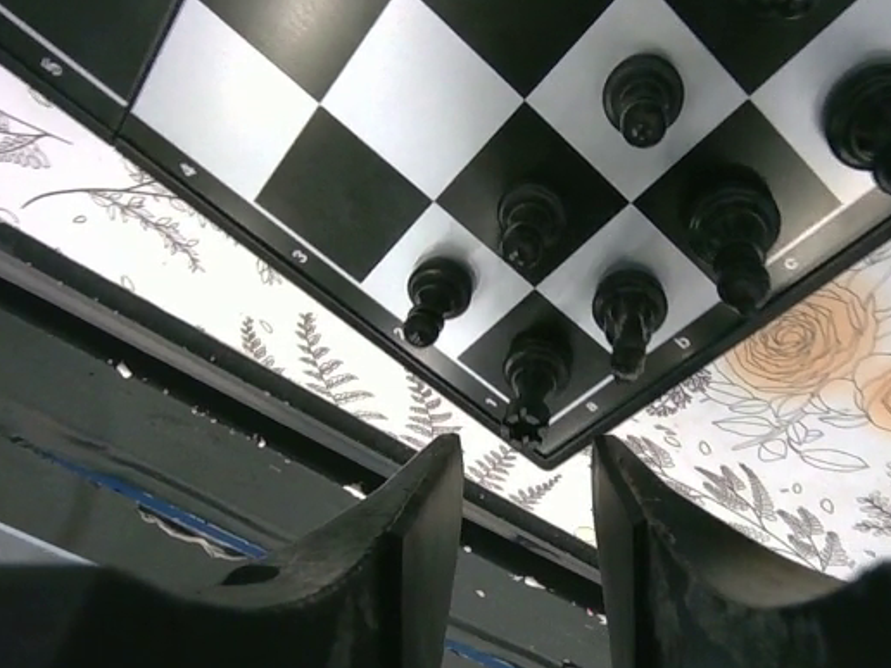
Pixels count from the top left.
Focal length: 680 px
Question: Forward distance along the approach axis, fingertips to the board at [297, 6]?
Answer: Roughly 5.9 centimeters ahead of the tips.

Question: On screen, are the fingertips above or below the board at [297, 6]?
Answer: The fingertips appear below the board at [297, 6] in the photo.

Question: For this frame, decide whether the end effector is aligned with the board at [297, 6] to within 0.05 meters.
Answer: Nope.

